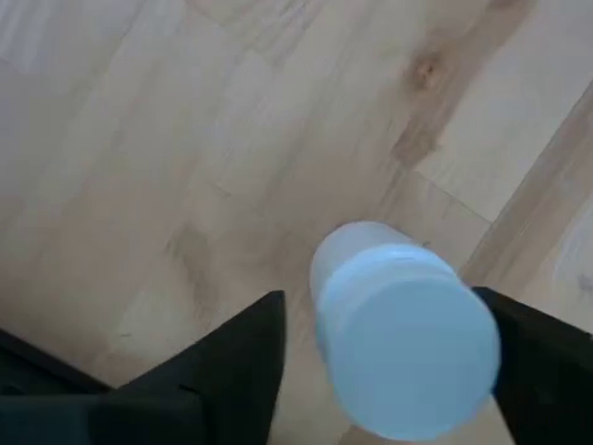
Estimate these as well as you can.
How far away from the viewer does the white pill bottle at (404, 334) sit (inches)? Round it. About 3 in.
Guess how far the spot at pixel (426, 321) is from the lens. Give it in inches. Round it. About 3 in.
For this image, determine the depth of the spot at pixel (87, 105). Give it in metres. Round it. About 0.14 m.
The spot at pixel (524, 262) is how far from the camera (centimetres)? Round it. About 15 cm.
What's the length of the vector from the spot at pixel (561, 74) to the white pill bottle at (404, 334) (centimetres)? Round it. About 12 cm.
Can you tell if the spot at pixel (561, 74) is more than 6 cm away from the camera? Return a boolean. True
